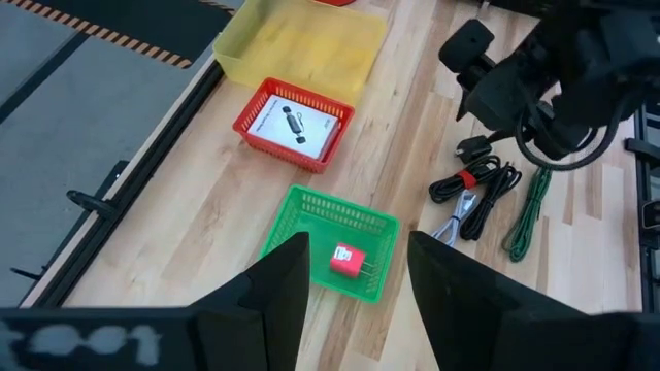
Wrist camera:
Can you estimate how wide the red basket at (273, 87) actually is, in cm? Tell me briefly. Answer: The physical width of the red basket at (273, 87) comes out to 14.9cm.
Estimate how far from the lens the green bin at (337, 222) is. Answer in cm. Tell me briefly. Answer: The distance between the lens and the green bin at (337, 222) is 48.1cm.
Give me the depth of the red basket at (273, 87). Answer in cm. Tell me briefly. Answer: Looking through the camera, the red basket at (273, 87) is about 53.5cm away.
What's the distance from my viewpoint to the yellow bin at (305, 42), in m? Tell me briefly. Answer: The distance from the camera to the yellow bin at (305, 42) is 0.647m.
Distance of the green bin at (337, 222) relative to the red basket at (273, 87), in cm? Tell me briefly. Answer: The red basket at (273, 87) and the green bin at (337, 222) sit about 24.0cm from each other.
